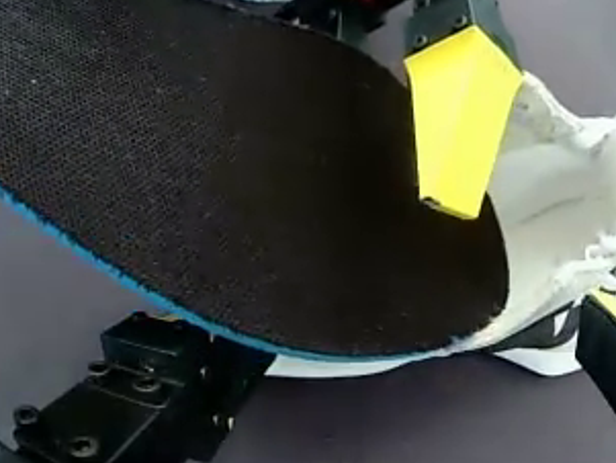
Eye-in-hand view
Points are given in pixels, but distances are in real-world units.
Query: Report the point-to-point distance between point x=293, y=37 and point x=428, y=228.
Result: About 53mm
Query: I want the one farther from the camera, point x=293, y=37 or point x=541, y=162.
Result: Point x=541, y=162
Query: Tell me which of the insole located at x=154, y=150 and point x=396, y=125 sits nearer to the lens.
Result: The insole located at x=154, y=150
Query: Estimate the real-world distance between the insole located at x=154, y=150 and point x=396, y=125.
Result: About 59mm
Query: Check the photo: how much farther is point x=602, y=85 than point x=336, y=74?
Result: About 179mm
Query: Range to point x=101, y=322?
Result: About 214mm
Query: distance from point x=101, y=322 to point x=541, y=162?
Result: About 226mm
Query: Distance of point x=428, y=228 from the lens?
Result: About 97mm
